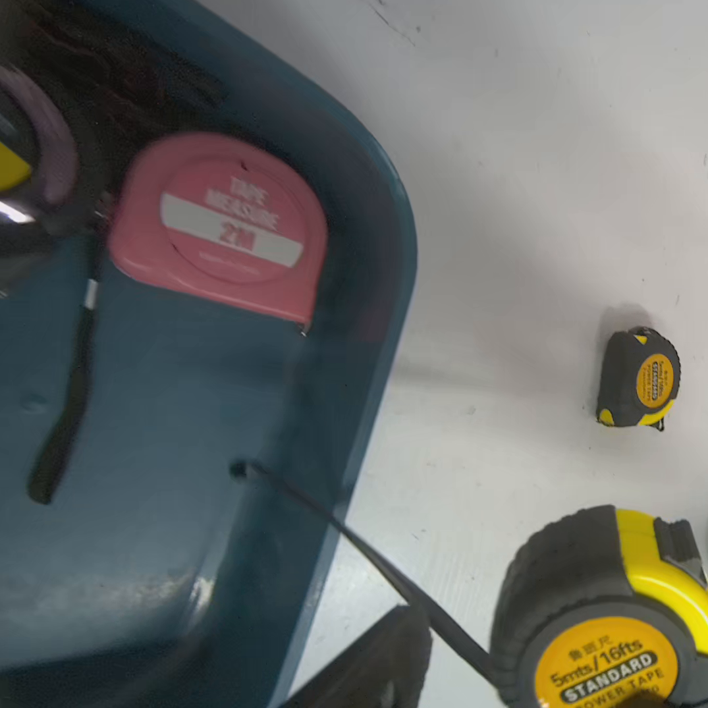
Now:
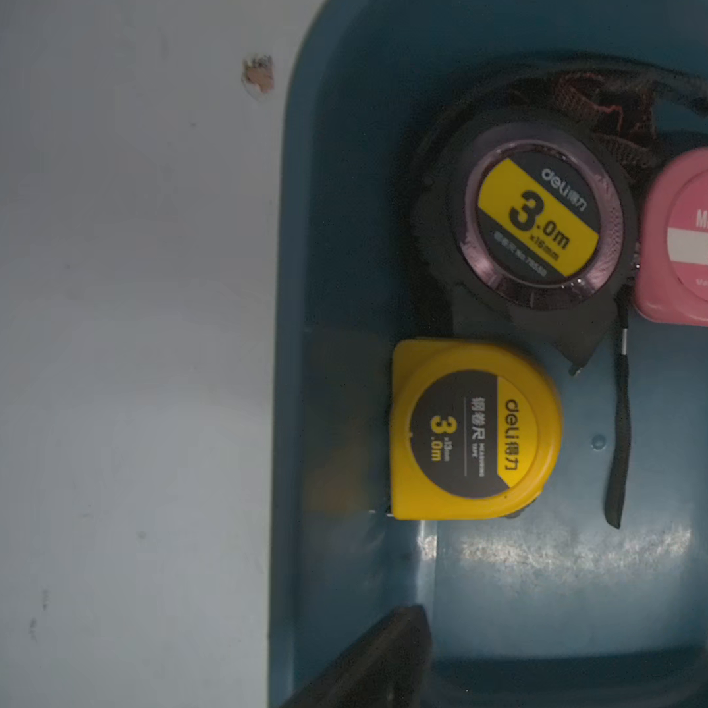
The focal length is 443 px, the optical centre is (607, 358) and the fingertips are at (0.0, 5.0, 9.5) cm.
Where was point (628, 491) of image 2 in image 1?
[75, 461]
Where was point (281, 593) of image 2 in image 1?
out of view
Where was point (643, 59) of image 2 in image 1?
[132, 27]
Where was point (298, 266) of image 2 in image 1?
out of view
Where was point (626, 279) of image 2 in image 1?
[90, 226]
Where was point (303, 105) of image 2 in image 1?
out of view
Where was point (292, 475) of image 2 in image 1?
out of view
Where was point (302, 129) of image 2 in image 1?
out of view
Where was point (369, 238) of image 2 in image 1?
out of view
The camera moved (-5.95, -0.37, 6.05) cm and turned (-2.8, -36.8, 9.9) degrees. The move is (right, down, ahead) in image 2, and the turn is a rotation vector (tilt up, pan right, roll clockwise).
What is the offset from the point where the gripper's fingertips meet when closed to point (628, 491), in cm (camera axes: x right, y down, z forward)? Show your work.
Same point in image 1: (75, 461)
Lens distortion: small
Without the rotation = (75, 461) rotated by (2.8, 36.8, -9.9) degrees = (516, 447)
Shift in x = 516 - 628 = -112 px
Pixels from centre = 516 - 607 = -91 px
Depth = (focal length * move right - pixels from centre * move ahead) / shift = (443 * (-5.95) - (-91) * 6.05) / (-112) = (-2635.85 - (-550.55)) / (-112) = -2085.3 / (-112) = 18.6 cm
Right of the camera: about 0.9 cm
Down from the camera: about 5.2 cm
From the fingertips = (right, down, depth) - fingertips = (0.9, 5.2, 18.6) - (0.0, 5.0, 9.5) = (0.9, 0.2, 9.1) cm
Between the fingers? no
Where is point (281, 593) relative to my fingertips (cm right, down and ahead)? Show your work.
Same point in image 1: out of view, so can't triangulate
Depth by eye: about 10.2 cm
Right of the camera: about -7.6 cm
Down from the camera: about 5.1 cm
From the fingertips = (right, down, depth) - fingertips = (-7.6, 5.1, 10.2) - (0.0, 5.0, 9.5) = (-7.6, 0.1, 0.7) cm
Between the fingers? no
